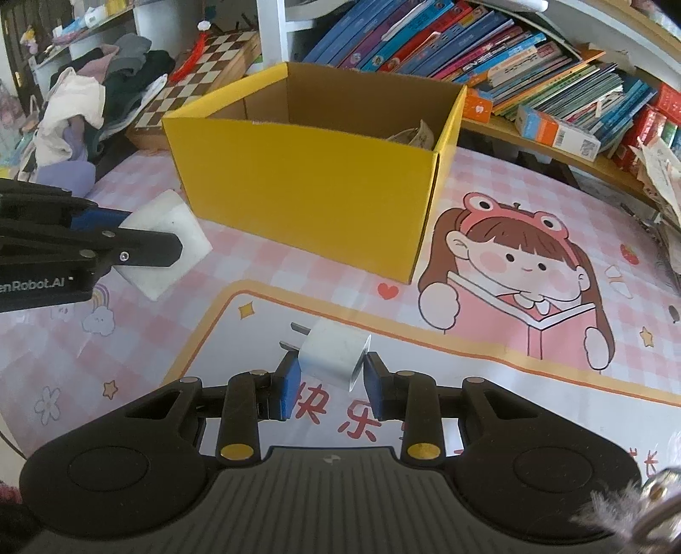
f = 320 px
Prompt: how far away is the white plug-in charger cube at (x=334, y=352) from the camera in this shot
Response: 136 mm.

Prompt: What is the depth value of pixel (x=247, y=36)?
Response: 435 mm.

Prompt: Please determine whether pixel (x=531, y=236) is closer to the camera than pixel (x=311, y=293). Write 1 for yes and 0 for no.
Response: 0

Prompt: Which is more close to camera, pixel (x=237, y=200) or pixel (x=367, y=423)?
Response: Pixel (x=367, y=423).

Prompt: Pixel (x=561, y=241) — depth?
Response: 291 mm.

